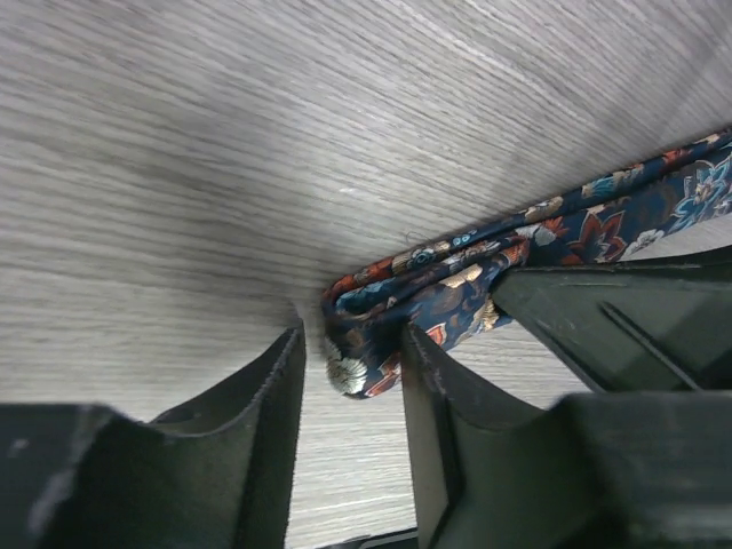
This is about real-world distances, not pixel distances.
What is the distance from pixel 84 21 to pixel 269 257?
0.070m

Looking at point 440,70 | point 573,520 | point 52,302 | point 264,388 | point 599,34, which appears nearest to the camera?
point 573,520

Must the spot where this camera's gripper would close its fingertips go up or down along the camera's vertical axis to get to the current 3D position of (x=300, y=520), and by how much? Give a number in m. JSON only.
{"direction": "down", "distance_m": 0.092}

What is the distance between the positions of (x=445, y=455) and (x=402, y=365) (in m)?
0.063

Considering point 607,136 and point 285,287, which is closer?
point 285,287

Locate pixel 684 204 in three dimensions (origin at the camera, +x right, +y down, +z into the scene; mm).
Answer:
(144, -33, 201)

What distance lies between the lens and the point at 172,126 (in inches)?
4.18

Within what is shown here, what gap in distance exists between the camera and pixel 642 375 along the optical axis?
151 mm

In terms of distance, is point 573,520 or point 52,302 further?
point 52,302

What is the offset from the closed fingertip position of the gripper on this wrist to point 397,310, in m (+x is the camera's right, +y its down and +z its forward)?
(0.013, -0.007, -0.004)

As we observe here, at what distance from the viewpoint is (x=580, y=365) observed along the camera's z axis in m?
0.157

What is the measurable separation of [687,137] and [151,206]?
22.7 centimetres

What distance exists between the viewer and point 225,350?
142 millimetres

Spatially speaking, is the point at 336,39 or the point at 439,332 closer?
the point at 336,39

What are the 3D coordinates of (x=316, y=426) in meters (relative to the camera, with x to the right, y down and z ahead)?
(-0.020, 0.059, 0.177)

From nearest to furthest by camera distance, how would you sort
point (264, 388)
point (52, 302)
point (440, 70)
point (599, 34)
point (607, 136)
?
1. point (264, 388)
2. point (52, 302)
3. point (440, 70)
4. point (599, 34)
5. point (607, 136)

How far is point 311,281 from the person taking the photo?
5.72 inches

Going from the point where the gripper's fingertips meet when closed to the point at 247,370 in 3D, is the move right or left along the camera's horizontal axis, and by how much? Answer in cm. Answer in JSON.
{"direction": "left", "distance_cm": 2.4}

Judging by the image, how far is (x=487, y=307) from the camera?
0.171 meters

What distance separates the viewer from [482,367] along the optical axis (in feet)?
0.697

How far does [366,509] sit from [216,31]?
213 mm

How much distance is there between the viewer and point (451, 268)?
0.527ft

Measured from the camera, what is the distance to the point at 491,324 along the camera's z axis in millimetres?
178

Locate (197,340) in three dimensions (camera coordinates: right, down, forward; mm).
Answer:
(-51, 19, 135)

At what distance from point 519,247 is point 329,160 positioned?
83 millimetres

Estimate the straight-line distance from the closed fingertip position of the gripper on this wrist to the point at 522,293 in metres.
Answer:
0.061

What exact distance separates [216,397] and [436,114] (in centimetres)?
10.3
